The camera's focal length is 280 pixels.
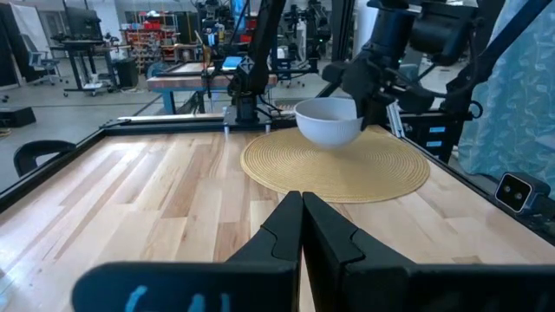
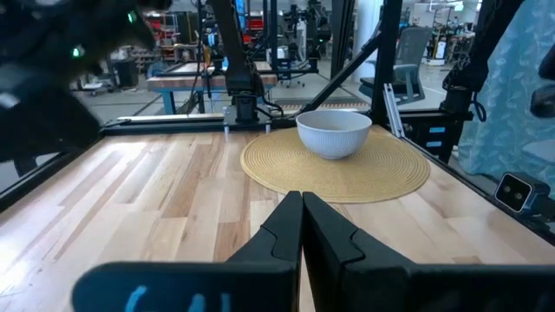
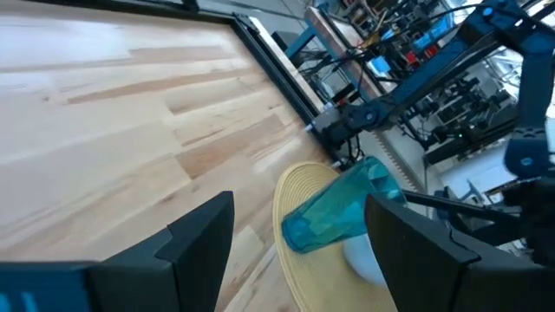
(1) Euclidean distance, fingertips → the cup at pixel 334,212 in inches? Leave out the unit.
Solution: 10.2
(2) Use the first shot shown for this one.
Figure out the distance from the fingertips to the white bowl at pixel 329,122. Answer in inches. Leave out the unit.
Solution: 16.3
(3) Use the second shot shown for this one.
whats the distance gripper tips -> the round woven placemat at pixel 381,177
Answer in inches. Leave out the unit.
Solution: 17.1
